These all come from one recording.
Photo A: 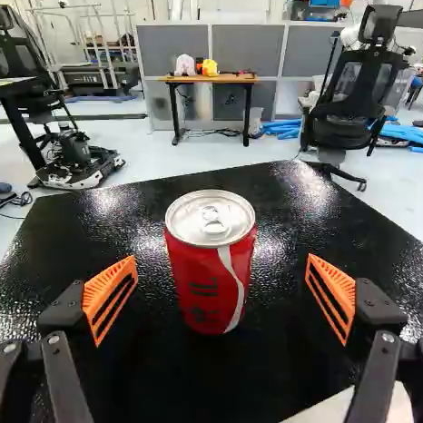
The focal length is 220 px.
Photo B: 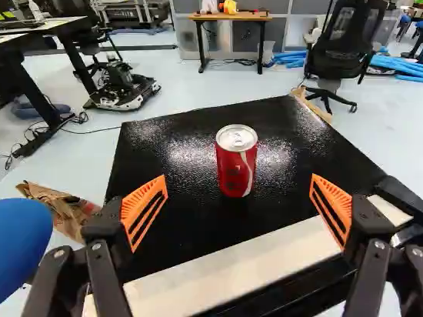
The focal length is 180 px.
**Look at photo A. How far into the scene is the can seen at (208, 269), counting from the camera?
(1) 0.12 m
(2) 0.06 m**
(1)

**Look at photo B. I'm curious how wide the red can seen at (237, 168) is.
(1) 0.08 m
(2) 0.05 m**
(2)

